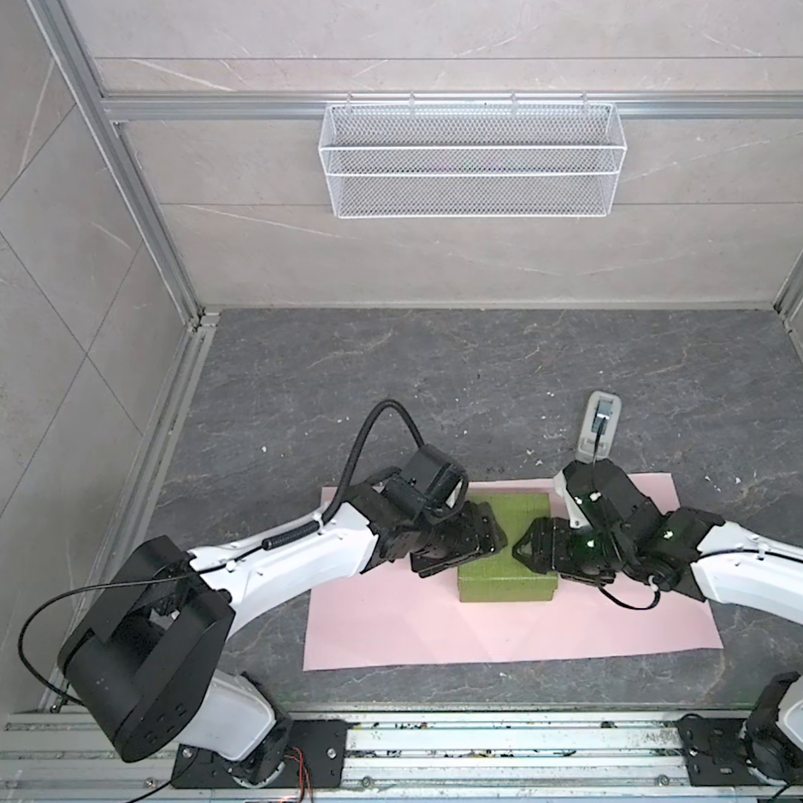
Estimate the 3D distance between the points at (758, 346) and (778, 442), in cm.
21.6
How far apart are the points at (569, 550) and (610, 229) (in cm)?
61.4
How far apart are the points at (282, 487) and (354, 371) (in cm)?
24.7
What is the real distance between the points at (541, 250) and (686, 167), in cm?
28.2
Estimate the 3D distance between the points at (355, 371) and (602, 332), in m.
0.472
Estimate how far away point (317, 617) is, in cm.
86.0
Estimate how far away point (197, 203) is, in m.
1.085
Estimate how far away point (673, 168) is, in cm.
103.1
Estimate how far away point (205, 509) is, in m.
0.967
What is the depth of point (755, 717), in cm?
66.9
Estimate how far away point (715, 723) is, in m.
0.771
